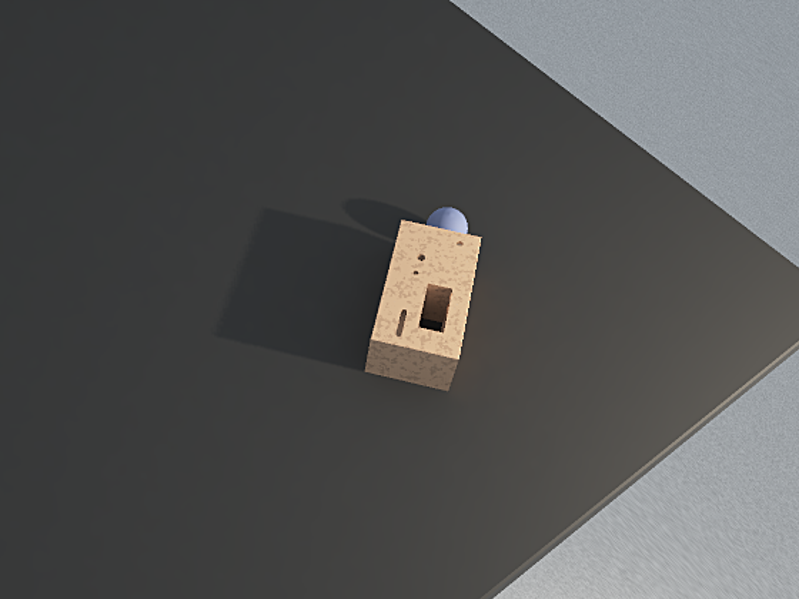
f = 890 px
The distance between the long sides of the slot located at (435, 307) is 1.9 cm.
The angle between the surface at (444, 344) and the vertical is 90°.
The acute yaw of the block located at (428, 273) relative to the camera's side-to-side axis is 79°.
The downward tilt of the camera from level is 52°.
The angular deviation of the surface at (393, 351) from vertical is 1°.
